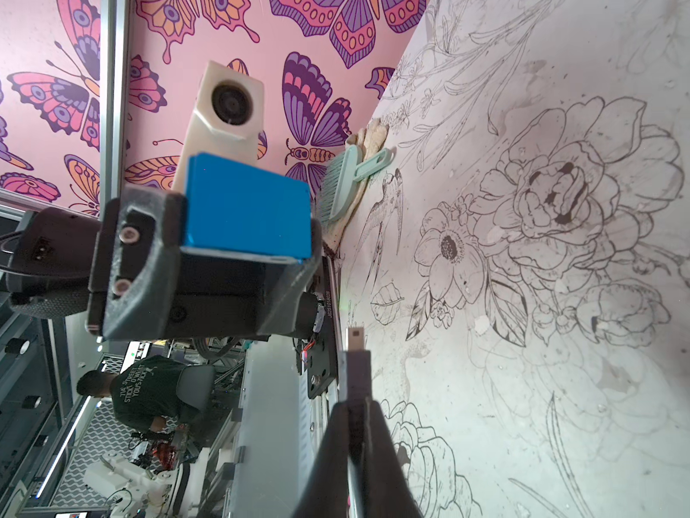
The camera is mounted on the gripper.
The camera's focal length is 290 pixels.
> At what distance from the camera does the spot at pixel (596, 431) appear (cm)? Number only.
12.2
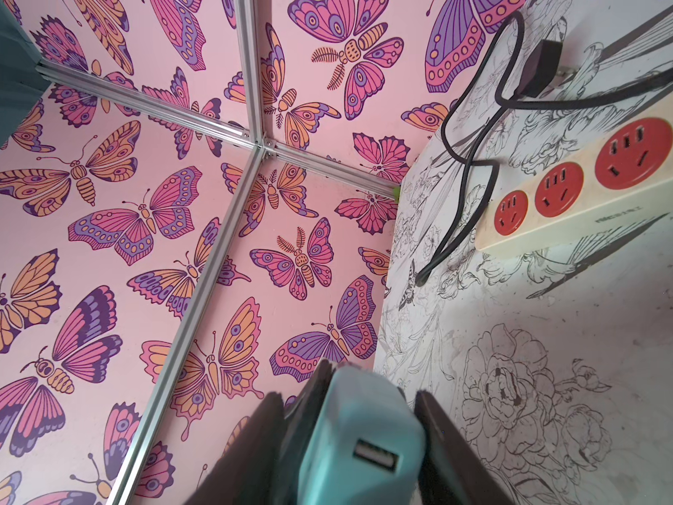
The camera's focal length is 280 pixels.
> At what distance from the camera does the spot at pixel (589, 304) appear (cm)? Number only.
18.1
